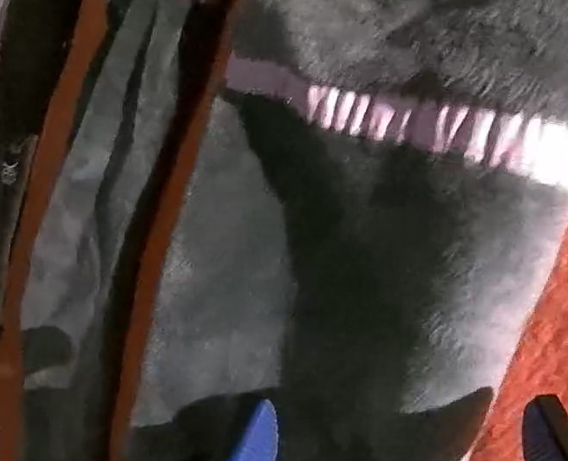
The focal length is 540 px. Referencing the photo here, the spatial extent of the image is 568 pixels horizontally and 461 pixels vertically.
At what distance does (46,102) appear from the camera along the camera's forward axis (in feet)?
2.043

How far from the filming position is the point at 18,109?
639mm

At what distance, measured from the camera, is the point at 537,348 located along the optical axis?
0.470ft

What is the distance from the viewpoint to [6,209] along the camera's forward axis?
666 mm
